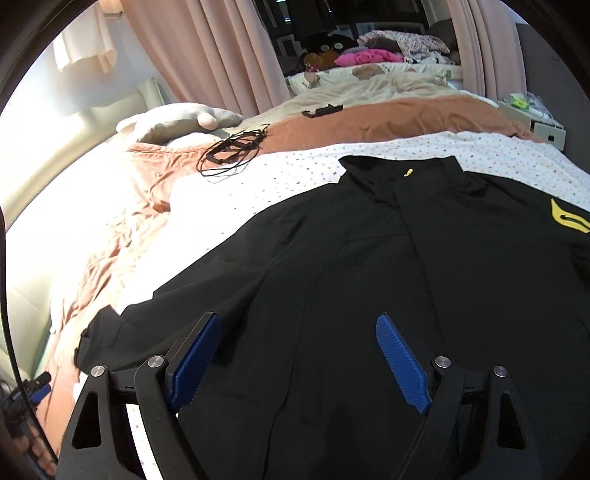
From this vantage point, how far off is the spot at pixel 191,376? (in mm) 69mm
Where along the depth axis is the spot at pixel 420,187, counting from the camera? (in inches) 12.8in
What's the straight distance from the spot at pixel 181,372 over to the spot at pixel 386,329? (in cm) 8.9cm
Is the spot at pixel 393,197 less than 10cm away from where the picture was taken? no
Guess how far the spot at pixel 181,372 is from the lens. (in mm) 64mm
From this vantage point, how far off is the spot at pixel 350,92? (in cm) 78.2cm
